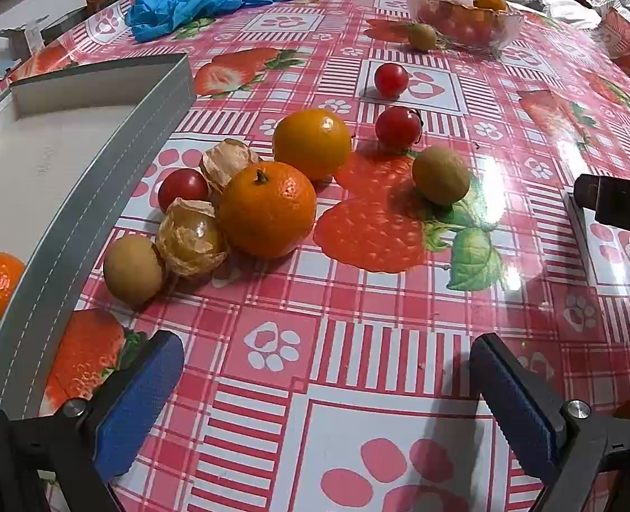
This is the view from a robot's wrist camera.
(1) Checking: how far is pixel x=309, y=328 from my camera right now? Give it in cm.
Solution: About 12.0 cm
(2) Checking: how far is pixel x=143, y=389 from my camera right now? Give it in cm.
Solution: About 8.1 cm
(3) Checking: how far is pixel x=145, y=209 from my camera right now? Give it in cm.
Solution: About 15.4 cm
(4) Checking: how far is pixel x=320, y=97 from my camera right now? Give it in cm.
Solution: About 20.5 cm
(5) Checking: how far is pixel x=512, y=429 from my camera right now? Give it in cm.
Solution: About 7.4 cm
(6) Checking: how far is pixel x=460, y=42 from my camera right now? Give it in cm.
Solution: About 25.8 cm
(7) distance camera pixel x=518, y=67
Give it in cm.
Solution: About 25.2 cm
